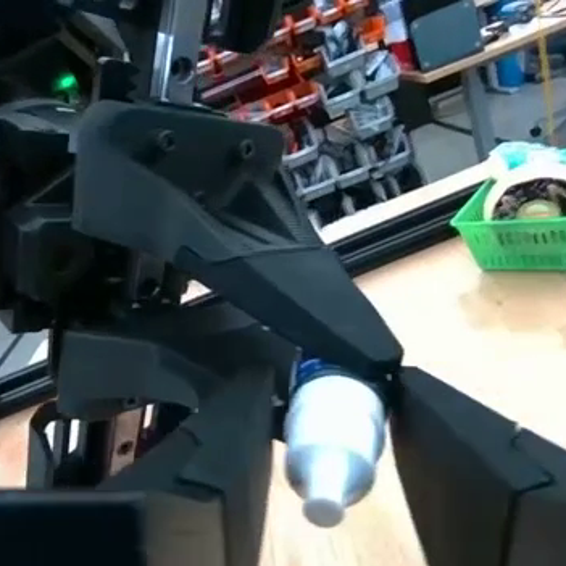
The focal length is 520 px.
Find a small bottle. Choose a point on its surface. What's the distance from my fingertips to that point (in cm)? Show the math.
Where the fingertips would meet: pixel (328, 381), depth ≈ 10.9 cm
Small bottle: pixel (334, 416), depth ≈ 8.3 cm
Forward = object depth - fingertip depth = 8.3 - 10.9 = -2.6 cm
Right of the fingertips ≈ -0.2 cm
Down from the fingertips ≈ 0.1 cm
Total distance = sqrt(forward^2 + right^2 + down^2) = sqrt((-2.6)^2 + (-0.2)^2 + 0.1^2) = 2.6 cm
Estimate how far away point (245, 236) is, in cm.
11.0
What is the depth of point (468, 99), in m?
2.29
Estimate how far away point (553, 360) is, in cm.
35.3
